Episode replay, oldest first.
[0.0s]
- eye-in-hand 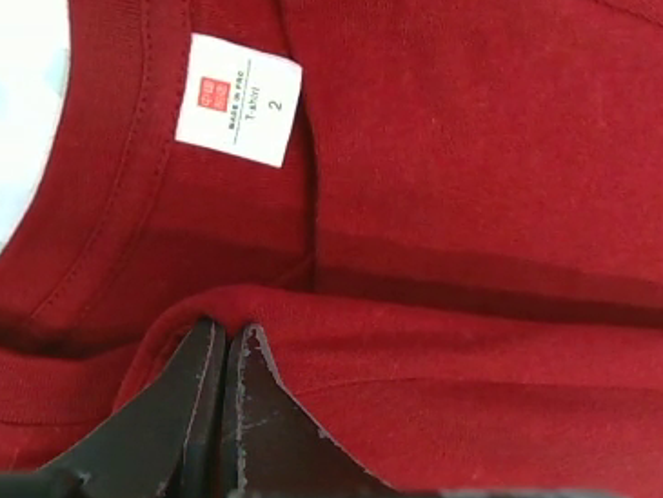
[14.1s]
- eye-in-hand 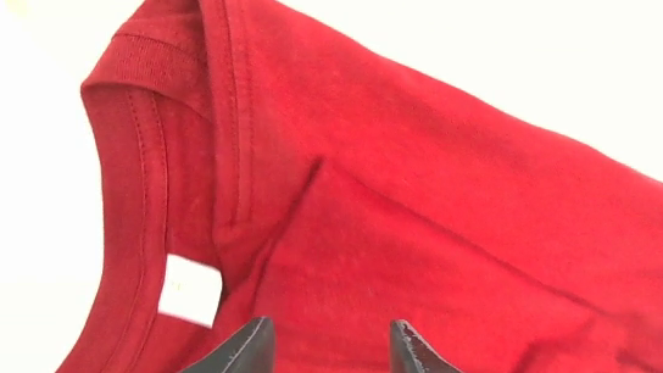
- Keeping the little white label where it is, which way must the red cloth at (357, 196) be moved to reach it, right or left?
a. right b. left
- b
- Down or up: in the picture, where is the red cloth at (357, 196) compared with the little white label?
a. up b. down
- a
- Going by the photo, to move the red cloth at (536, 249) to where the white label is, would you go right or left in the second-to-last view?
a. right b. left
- b
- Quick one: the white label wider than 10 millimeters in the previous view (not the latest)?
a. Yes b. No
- a
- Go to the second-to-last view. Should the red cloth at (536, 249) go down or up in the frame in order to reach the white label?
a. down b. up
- b
